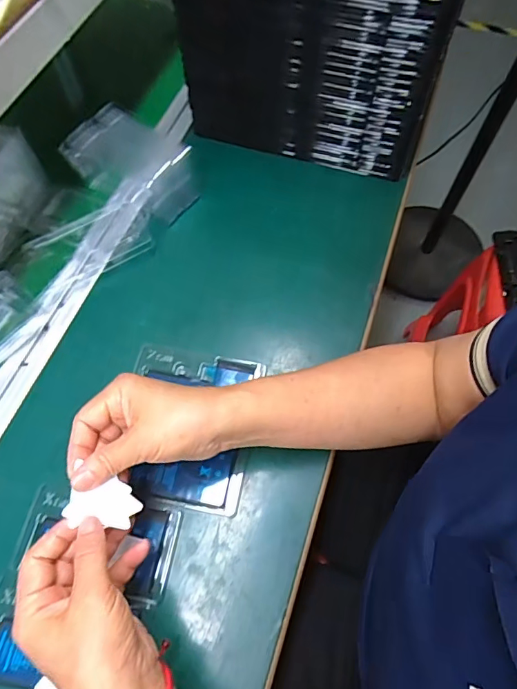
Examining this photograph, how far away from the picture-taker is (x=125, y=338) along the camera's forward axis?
1.570 ft

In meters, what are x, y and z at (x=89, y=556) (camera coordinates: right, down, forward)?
(-0.108, 0.135, 0.296)

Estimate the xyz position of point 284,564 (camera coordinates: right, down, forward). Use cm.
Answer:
(2.2, 18.5, 38.9)

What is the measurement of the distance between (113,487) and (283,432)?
0.134 m

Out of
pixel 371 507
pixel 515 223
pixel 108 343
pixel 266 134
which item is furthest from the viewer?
pixel 515 223

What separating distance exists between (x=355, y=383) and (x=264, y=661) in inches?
8.90

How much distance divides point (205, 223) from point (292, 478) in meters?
0.320

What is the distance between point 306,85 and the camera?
49.9 cm

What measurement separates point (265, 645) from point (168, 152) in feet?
1.555

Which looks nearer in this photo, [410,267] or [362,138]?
[362,138]

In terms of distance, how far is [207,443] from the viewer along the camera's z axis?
33.8cm

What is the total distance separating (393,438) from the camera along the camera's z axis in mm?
405

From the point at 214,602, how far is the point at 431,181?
1.152m

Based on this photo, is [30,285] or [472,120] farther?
[472,120]

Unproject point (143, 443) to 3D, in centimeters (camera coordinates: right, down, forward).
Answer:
(-8.0, 6.9, 32.3)

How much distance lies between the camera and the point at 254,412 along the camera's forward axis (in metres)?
0.348

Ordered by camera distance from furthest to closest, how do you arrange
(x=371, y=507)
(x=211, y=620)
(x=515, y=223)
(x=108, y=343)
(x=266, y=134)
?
(x=515, y=223) → (x=266, y=134) → (x=371, y=507) → (x=108, y=343) → (x=211, y=620)

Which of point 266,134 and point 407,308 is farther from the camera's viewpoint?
point 407,308

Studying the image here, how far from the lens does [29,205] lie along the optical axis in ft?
1.803

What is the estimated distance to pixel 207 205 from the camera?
1.862ft

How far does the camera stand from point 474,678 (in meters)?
0.218

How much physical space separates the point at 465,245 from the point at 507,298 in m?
0.630

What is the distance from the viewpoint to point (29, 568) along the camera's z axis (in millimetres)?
302
